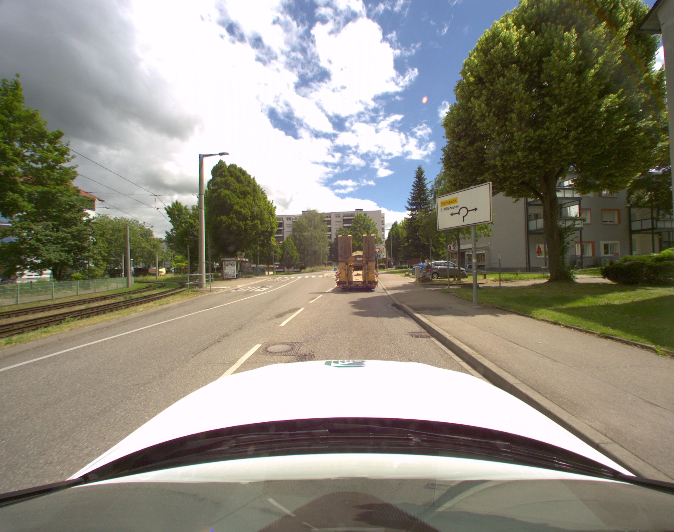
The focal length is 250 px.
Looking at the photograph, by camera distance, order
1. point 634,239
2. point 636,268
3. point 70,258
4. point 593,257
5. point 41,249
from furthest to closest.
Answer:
1. point 634,239
2. point 593,257
3. point 70,258
4. point 41,249
5. point 636,268

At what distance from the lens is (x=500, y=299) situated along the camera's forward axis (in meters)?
8.77

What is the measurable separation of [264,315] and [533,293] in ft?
34.4

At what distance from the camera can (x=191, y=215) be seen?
4874 centimetres

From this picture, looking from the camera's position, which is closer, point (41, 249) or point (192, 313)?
point (192, 313)

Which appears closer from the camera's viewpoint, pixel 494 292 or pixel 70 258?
pixel 494 292

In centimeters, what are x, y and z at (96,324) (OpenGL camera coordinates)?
(-632, -153, -649)

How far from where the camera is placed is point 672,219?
8.21 meters

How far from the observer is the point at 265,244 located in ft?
120

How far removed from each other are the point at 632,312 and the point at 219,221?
29846mm

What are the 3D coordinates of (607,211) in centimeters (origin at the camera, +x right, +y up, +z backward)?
(2734, 541, -2591)

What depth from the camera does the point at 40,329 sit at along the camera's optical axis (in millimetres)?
6852

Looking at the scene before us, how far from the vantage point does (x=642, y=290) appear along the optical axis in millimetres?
8975

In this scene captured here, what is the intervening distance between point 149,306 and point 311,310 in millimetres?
7090

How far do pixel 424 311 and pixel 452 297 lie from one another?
339 centimetres

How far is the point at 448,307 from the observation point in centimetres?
826

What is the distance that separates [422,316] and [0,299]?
972 inches

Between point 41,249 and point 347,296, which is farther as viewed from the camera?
point 41,249

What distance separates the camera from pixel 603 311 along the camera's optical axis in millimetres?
6247

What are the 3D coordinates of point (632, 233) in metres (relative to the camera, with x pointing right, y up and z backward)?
(29.95, 3.11, -26.03)

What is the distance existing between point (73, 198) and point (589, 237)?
4526 centimetres

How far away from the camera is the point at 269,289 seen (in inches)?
691

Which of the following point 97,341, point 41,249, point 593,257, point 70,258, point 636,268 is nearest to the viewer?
point 97,341
